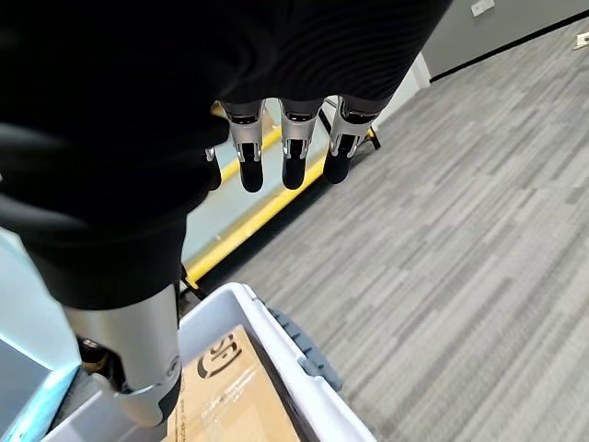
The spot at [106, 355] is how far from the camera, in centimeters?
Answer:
6.8 centimeters
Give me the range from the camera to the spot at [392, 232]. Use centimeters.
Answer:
98.2 centimeters
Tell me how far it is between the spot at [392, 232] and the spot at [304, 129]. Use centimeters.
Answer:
91.5 centimeters
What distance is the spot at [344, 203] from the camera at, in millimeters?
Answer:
1394 millimeters
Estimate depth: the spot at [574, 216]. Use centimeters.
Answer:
62.3 centimeters
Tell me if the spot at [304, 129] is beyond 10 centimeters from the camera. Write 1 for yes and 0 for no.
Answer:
1
